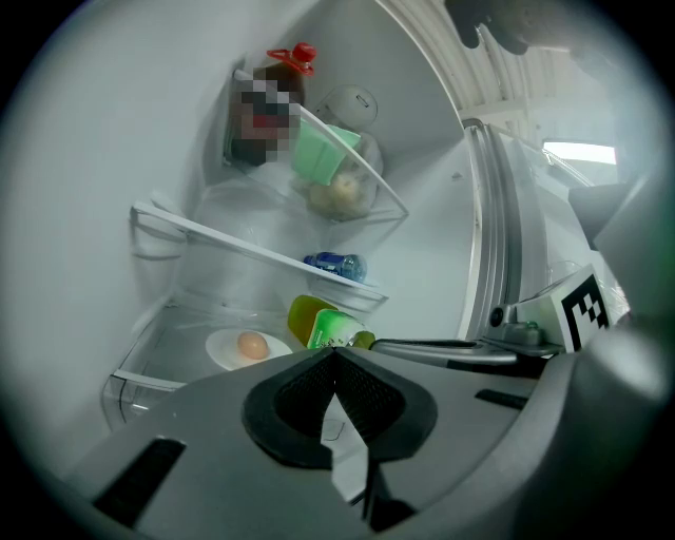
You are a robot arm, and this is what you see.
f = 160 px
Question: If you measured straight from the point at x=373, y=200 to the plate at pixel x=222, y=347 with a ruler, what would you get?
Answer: About 48.4 cm, straight-line.

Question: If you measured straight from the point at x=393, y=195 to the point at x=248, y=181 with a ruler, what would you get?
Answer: About 36.3 cm, straight-line.

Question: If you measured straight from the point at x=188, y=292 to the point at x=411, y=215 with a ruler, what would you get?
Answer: About 55.7 cm, straight-line.

